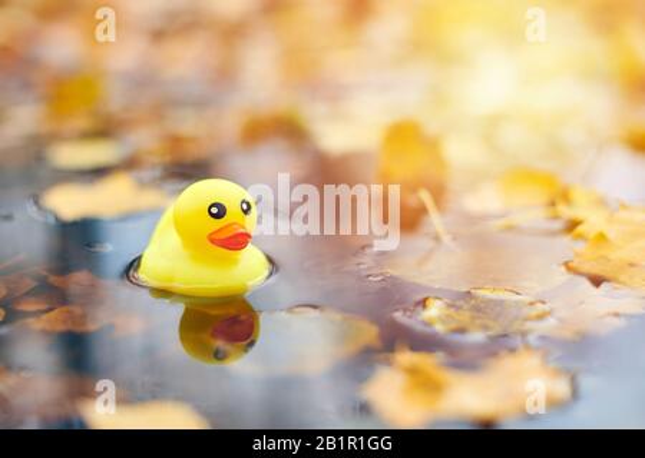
true width of the rubber duck toy @ (205, 244) = 4.7 cm.
